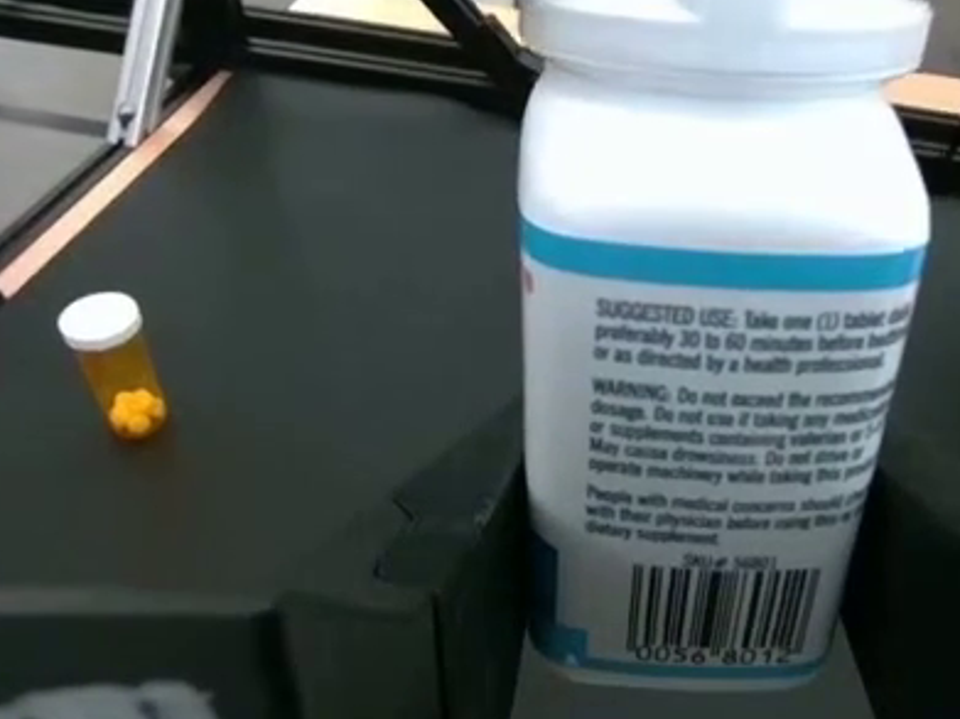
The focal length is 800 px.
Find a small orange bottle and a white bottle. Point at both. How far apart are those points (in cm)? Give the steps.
Small orange bottle: at (101, 320), depth: about 30.0 cm
White bottle: at (723, 199), depth: about 6.8 cm
Offset across the image: about 20.0 cm
Depth offset = 30.0 - 6.8 = 23.2 cm
Straight-line distance = sqrt(offset across the image^2 + depth offset^2) = sqrt(20.0^2 + 23.2^2) = 30.6 cm
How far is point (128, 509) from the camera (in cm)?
30.8
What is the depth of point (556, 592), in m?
0.088
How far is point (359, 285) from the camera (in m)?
0.416
